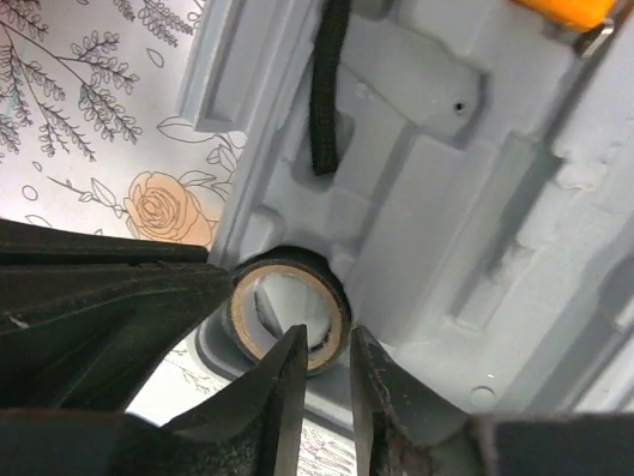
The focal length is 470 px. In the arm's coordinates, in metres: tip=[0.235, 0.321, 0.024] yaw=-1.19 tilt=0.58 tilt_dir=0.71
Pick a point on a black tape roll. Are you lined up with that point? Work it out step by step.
Black tape roll: pixel (306, 266)
Going straight down, the gripper lands at: (328, 336)
Error right in the picture: about -0.007 m
Error up in the picture: about 0.022 m
Picture right, in the arm's axes = (cos(yaw), sin(yaw)) = (cos(-1.19), sin(-1.19)) = (0.372, -0.928)
Picture up, in the arm's axes = (-sin(yaw), cos(yaw)) = (0.928, 0.372)
Move = error right * picture right + error up * picture up = -0.007 * (0.372, -0.928) + 0.022 * (0.928, 0.372) = (0.018, 0.015) m
Target = tip + move = (0.235, 0.321) + (0.018, 0.015) = (0.253, 0.336) m
Distance to move = sqrt(0.018^2 + 0.015^2) = 0.023 m
Lined up (within 0.02 m)? 0.023 >= 0.02, so no
